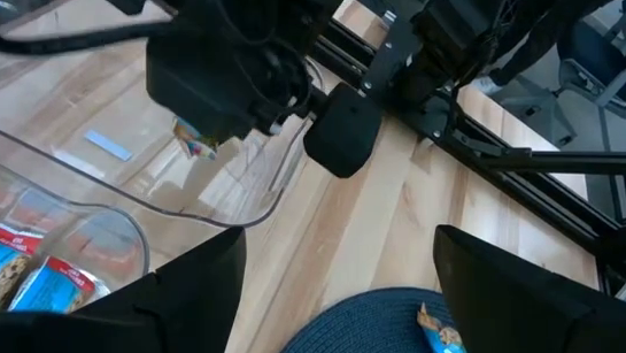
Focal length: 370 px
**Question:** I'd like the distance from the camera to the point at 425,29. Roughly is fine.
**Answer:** Close to 0.41 m.

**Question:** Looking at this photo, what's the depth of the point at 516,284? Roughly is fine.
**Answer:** Estimated at 0.07 m.

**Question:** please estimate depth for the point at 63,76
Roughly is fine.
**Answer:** That's 0.32 m.

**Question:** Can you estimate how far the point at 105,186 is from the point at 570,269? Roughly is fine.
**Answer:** I'd say 0.56 m.

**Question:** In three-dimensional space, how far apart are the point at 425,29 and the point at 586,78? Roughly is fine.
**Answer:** Looks like 2.30 m.

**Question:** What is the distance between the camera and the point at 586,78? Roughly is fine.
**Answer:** 2.15 m, roughly.

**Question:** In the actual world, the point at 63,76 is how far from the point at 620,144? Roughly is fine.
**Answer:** approx 3.35 m

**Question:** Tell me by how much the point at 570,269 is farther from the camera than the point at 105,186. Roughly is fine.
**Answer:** 0.21 m more distance.

